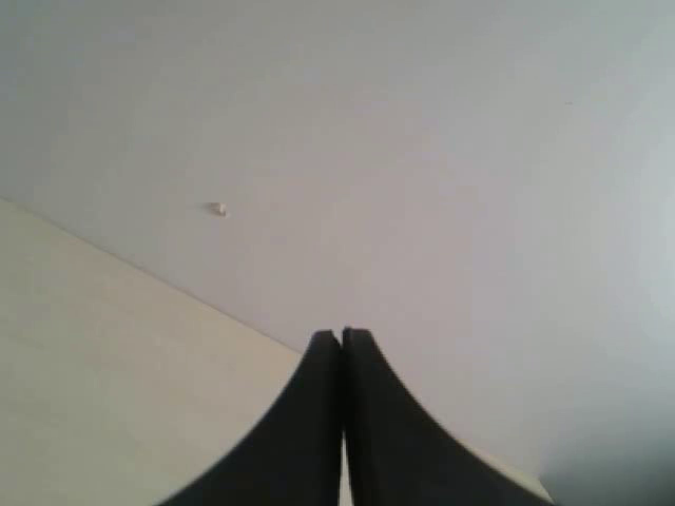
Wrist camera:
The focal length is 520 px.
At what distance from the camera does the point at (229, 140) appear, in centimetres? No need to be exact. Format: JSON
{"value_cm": 59}

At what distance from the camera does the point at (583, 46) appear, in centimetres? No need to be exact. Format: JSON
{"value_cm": 66}

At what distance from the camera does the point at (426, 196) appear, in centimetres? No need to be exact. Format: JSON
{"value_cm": 68}

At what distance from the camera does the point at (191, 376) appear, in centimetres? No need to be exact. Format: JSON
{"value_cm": 52}

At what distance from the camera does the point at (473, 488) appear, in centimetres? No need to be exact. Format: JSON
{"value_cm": 6}

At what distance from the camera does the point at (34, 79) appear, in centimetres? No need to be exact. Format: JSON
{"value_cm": 52}

